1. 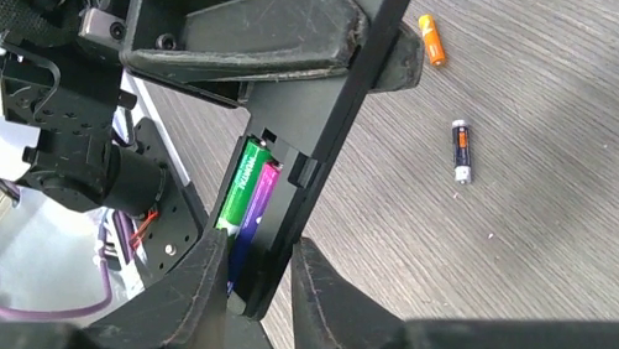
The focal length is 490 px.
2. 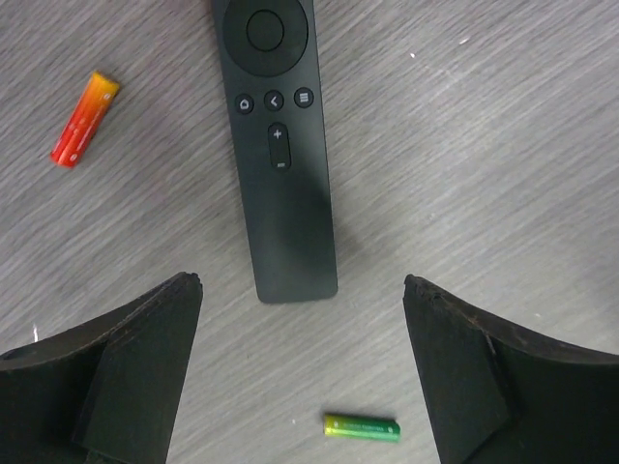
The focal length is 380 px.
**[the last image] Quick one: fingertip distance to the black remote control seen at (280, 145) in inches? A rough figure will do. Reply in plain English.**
Distance from the fingertips to the black remote control seen at (280, 145): 2 inches.

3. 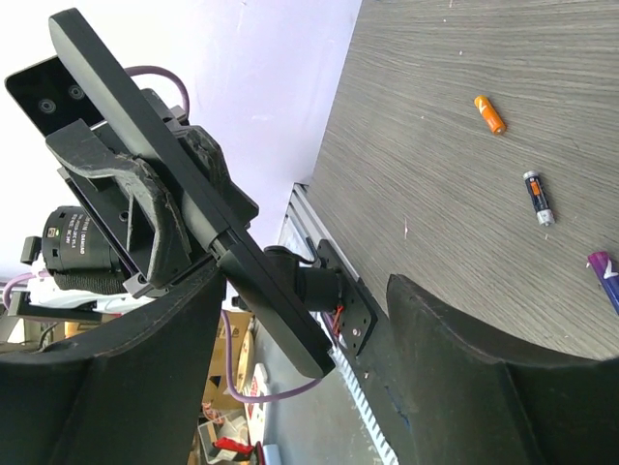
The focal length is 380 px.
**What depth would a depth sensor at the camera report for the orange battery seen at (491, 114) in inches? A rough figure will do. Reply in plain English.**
In camera coordinates, the orange battery seen at (491, 114) has a depth of 13 inches.

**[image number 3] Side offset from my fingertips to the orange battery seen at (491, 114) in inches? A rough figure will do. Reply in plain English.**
The side offset from the fingertips to the orange battery seen at (491, 114) works out to 6 inches to the right.

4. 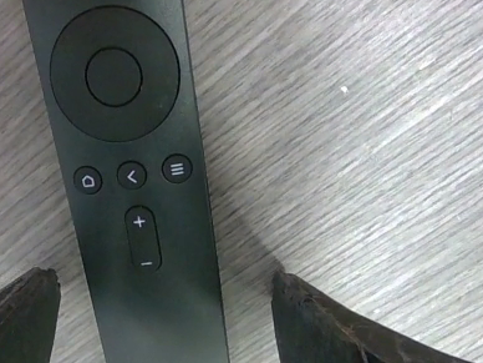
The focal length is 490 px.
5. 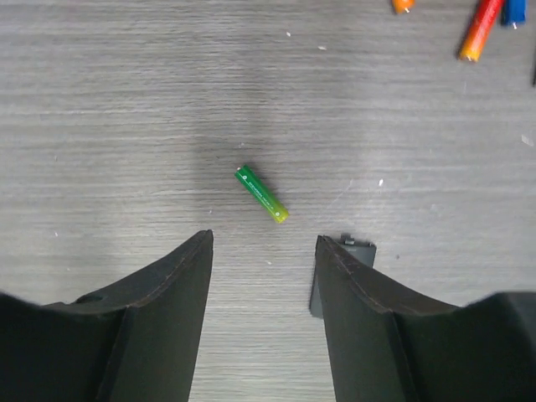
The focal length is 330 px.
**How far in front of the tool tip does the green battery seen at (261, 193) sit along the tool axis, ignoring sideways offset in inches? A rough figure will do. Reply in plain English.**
The fingertips would draw level with the green battery seen at (261, 193) after a forward move of 2 inches.

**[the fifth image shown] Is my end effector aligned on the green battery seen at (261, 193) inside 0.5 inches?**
No.

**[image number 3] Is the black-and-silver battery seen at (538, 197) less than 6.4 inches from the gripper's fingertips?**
No.

